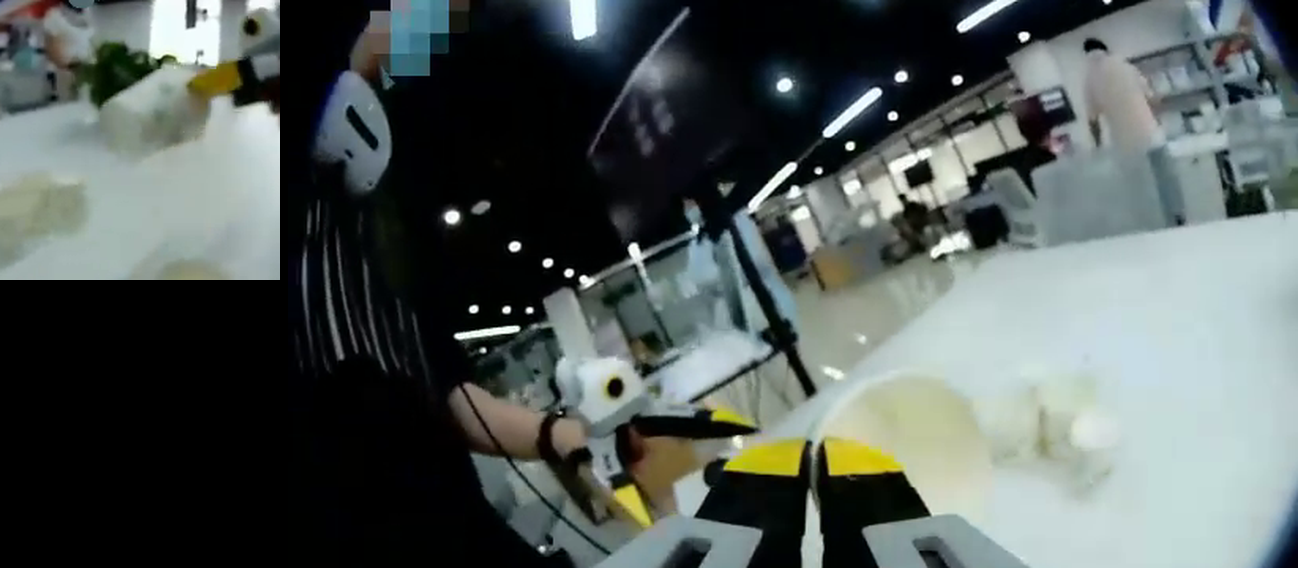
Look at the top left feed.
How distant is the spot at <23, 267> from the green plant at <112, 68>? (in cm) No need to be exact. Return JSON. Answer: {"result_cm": 61}
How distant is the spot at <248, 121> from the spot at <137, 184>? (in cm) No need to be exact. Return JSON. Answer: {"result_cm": 90}
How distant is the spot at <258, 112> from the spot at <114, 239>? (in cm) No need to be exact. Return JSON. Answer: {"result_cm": 141}
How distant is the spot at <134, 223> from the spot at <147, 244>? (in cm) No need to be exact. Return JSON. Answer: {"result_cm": 6}
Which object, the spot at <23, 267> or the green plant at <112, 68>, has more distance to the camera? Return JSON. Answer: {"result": "green plant at <112, 68>"}
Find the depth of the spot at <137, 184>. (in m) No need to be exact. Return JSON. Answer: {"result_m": 0.60}
